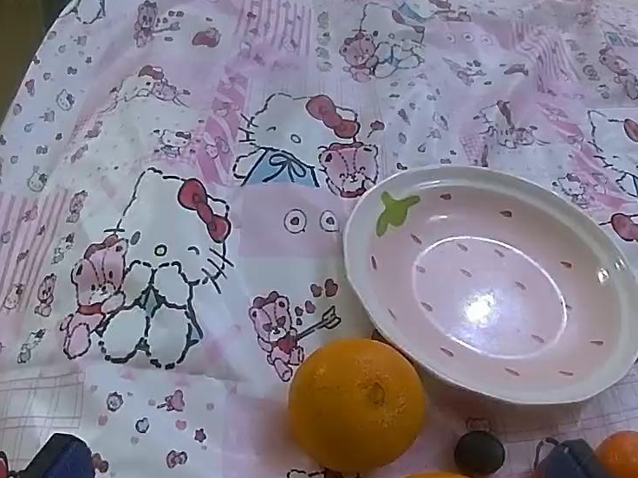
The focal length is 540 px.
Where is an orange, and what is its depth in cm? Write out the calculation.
Pixel: (354, 407)
Edges: (290, 426), (420, 383)
Span in pixels = √((420 - 290)² + (426 - 383)²) = 137 px
True span ≈ 6.1 cm
Distance = focal length × true span / span in pixels = 540 × 6.1 / 137 = 24.0 cm
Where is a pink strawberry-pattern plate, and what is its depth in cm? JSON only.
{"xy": [489, 278], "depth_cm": 34.0}
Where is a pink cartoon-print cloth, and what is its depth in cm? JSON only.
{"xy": [200, 122], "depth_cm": 38.5}
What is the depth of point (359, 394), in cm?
22.4
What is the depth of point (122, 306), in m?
0.272
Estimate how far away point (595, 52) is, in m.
0.529
